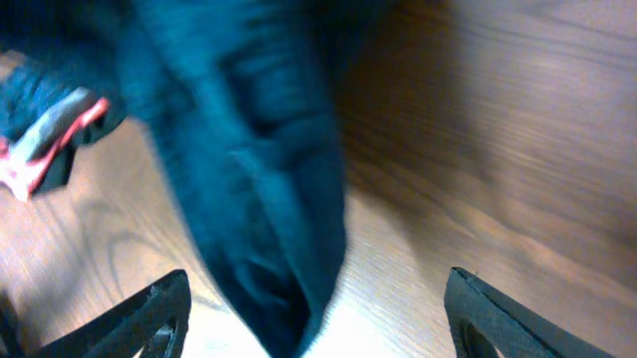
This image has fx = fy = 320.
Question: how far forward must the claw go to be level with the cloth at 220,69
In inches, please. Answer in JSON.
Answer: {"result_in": 2.4}

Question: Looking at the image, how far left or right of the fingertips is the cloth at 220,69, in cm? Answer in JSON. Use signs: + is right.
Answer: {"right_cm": -3.8}

